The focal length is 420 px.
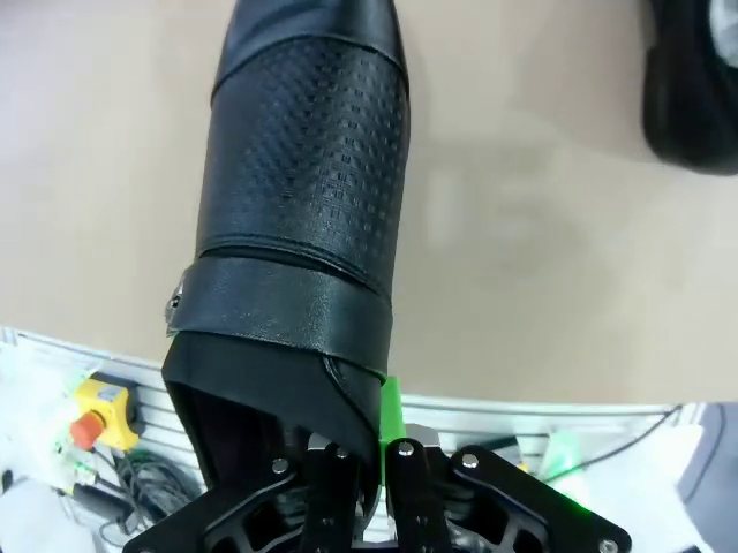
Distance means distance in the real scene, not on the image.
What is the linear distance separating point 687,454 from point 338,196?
596mm

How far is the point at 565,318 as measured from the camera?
0.26 meters

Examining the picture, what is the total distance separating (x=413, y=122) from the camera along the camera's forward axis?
0.779ft

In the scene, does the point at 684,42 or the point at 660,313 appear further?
the point at 660,313

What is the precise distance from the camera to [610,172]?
0.760ft

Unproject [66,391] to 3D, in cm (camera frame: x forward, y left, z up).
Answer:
(47.7, 43.7, -15.2)

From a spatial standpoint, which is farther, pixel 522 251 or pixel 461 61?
pixel 522 251

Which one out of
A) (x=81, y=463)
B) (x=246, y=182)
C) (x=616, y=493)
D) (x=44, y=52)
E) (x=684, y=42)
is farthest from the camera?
(x=81, y=463)

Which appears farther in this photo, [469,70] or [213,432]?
[469,70]

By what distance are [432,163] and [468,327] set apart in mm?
109

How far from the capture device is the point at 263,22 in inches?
4.83

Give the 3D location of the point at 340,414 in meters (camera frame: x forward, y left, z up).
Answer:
(0.101, 0.007, -0.032)

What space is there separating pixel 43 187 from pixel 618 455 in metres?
0.65

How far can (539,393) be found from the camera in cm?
27.8

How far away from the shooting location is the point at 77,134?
25.4cm

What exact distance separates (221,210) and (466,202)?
171 mm

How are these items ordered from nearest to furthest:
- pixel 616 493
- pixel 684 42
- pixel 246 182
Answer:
pixel 246 182 < pixel 684 42 < pixel 616 493

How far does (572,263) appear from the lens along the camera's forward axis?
251mm

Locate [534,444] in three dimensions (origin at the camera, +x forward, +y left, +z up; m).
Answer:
(0.435, -0.191, -0.184)

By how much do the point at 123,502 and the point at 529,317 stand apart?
2.090 feet

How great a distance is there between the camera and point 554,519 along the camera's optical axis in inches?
2.98

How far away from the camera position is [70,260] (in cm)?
28.5

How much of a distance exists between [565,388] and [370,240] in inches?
9.11
